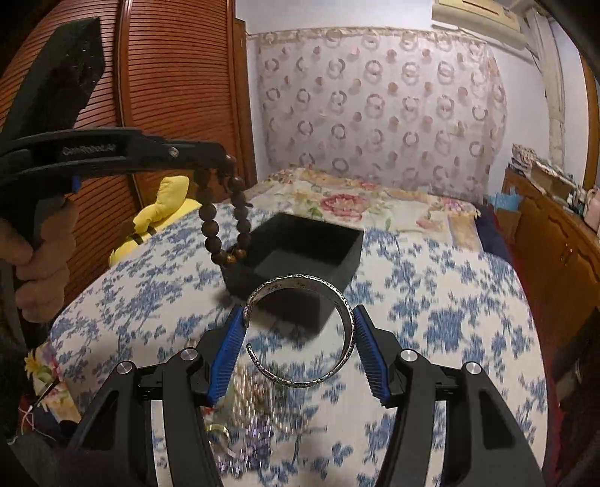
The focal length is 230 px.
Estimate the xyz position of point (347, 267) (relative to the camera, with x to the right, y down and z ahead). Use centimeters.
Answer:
(5.4, 1.6, 25.3)

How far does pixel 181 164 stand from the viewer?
120 millimetres

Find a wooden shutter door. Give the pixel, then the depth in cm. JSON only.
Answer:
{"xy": [161, 94], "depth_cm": 68.1}

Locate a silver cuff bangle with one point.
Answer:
(300, 330)

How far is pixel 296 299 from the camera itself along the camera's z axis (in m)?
0.210

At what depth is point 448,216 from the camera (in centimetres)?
101.4

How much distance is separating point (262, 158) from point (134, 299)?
2.287m

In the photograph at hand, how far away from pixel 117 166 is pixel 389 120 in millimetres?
2093

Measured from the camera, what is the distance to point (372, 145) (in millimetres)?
1823

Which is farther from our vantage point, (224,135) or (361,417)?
(224,135)

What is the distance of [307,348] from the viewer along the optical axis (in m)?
0.213

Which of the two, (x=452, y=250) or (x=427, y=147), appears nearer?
(x=452, y=250)

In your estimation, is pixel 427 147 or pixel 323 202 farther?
pixel 427 147

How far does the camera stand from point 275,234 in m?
0.336

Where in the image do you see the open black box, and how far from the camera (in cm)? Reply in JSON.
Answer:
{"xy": [300, 259], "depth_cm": 33.0}

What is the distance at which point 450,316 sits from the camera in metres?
0.224

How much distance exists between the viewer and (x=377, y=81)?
1472mm

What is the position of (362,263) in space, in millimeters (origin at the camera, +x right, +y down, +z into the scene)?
(89, 15, 318)

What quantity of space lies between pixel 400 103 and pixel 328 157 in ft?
2.839

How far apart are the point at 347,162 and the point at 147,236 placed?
186.2 cm
